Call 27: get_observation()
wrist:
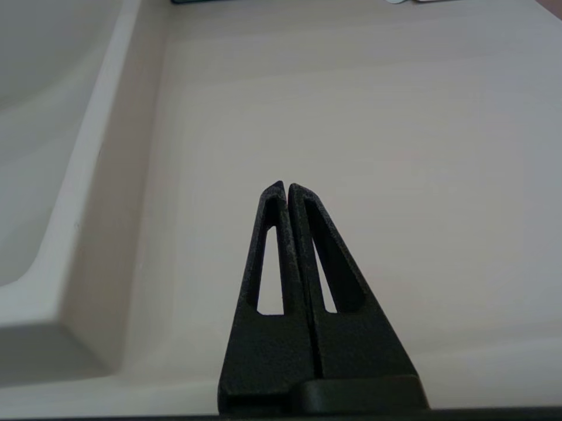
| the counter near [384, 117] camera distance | 0.288 metres. |
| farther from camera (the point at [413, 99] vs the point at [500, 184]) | The point at [413, 99]. |
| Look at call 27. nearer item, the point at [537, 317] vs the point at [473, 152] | The point at [537, 317]. |
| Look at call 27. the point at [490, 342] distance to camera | 0.183 metres. |
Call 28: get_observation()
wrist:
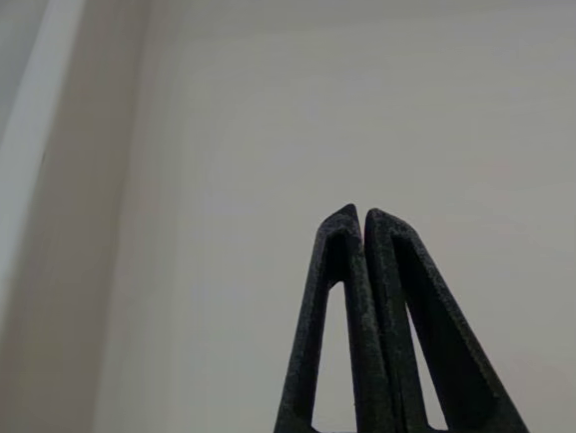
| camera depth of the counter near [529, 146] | 0.262 metres. |
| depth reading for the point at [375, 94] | 0.294 metres. |
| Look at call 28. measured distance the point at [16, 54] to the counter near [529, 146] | 0.282 metres. |
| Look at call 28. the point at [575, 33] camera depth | 0.308 metres. |
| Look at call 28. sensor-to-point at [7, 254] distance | 0.178 metres. |
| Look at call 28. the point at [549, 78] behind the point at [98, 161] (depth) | 0.041 metres. |
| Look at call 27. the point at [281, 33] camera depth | 0.371 metres. |
